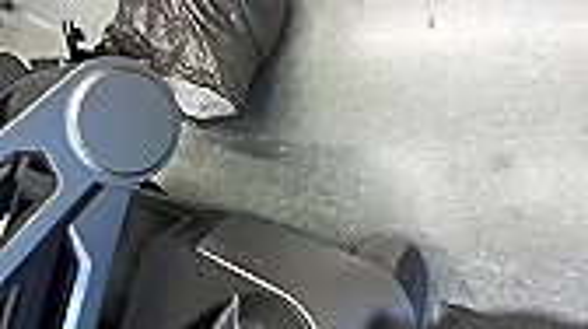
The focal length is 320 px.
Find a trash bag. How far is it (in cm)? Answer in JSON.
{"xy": [204, 40], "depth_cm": 46.8}
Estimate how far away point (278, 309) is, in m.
0.22
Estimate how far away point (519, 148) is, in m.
0.38
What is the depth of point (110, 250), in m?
0.30
